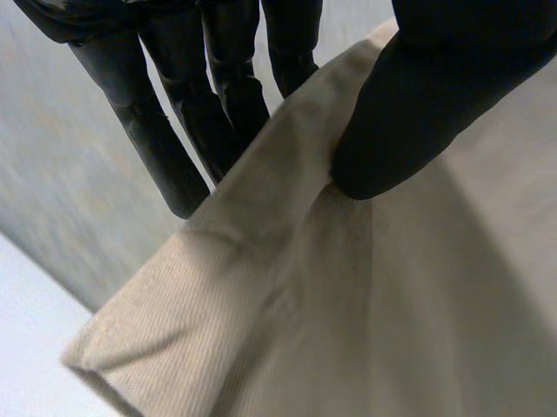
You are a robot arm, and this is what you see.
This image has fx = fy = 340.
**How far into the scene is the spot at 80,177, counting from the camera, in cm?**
70.2 cm.

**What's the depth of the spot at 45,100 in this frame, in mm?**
Around 649 mm.

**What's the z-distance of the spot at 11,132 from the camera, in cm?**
The spot at 11,132 sits about 65.2 cm away.

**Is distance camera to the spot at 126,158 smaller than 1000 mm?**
Yep.

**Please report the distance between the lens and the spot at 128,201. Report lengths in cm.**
That's 74.7 cm.

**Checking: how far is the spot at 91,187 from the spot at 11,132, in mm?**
Close to 170 mm.

